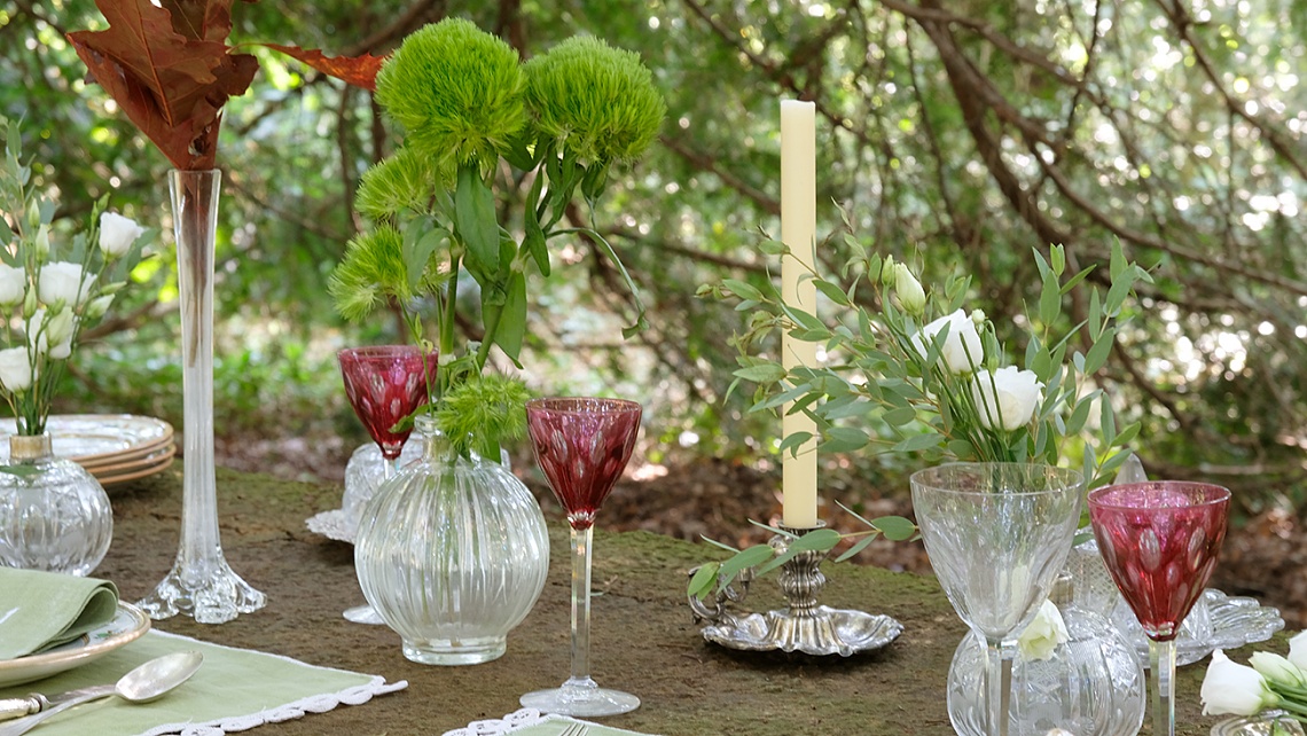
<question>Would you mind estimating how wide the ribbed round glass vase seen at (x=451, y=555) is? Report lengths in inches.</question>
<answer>4.3</answer>
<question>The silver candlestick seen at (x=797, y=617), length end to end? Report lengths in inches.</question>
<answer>4.9</answer>
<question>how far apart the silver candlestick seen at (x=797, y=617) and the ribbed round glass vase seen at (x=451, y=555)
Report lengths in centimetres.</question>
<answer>20.4</answer>
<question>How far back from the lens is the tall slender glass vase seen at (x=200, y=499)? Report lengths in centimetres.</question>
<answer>139.4</answer>
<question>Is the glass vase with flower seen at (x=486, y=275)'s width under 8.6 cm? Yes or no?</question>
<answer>No.</answer>
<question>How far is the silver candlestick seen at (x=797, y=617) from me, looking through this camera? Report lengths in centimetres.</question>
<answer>128.8</answer>
